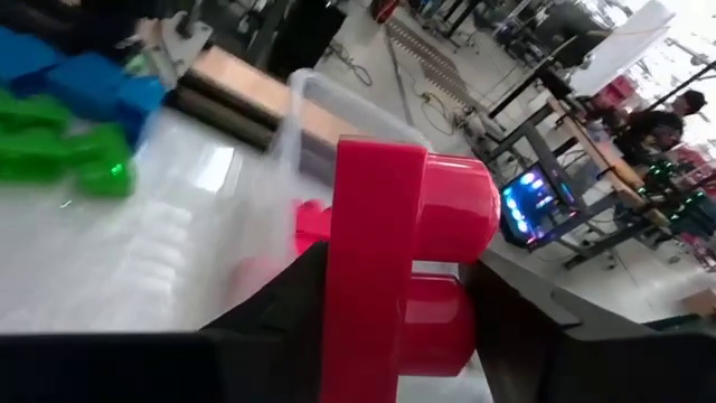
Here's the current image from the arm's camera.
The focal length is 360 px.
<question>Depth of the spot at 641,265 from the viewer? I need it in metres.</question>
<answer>3.744 metres</answer>
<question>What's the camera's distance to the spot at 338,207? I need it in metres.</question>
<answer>0.078 metres</answer>
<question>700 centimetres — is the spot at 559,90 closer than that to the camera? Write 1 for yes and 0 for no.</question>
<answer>1</answer>
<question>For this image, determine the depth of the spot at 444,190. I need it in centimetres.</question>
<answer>8.6 centimetres</answer>
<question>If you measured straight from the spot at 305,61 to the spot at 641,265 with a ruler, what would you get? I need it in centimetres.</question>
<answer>392.8 centimetres</answer>
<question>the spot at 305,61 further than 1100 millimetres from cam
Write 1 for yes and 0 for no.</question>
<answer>1</answer>
